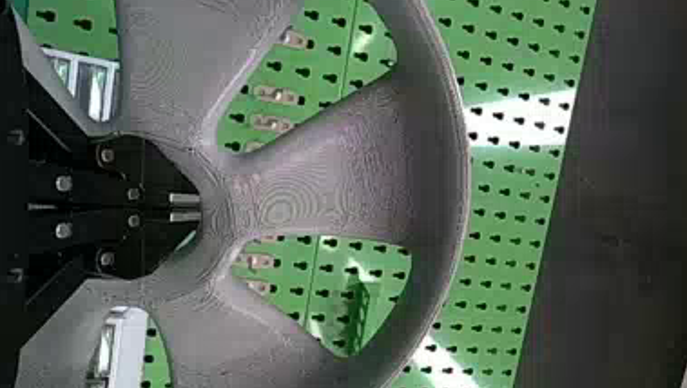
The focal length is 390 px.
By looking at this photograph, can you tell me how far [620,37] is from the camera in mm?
880

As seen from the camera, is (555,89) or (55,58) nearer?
(55,58)

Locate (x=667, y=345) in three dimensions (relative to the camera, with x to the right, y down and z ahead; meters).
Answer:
(0.896, 0.418, 1.031)

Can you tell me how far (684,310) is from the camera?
1.03 meters

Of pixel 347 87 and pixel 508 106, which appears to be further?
pixel 508 106

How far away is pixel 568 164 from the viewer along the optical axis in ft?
2.94

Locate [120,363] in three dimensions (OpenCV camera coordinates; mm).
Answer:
(-323, 246, 564)

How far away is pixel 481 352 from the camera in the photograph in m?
0.83

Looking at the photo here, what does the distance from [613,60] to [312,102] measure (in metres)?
0.71

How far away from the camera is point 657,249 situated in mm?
982

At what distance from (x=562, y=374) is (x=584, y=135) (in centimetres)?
60.7

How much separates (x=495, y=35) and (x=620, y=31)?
0.35 metres

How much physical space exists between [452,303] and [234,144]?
537 millimetres

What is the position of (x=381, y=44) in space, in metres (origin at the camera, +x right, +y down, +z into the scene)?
(0.071, -0.275, 0.724)

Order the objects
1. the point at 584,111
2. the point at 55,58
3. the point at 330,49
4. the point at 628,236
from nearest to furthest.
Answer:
the point at 55,58, the point at 330,49, the point at 584,111, the point at 628,236

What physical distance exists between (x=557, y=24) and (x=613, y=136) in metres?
0.32

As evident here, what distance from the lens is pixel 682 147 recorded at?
957 millimetres

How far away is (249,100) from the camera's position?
0.69 meters

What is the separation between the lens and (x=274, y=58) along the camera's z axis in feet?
2.27

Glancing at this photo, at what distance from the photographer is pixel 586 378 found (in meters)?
0.99

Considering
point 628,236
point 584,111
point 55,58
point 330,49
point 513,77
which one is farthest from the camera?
point 628,236

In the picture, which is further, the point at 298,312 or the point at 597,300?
the point at 597,300

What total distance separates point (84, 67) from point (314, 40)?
0.36m
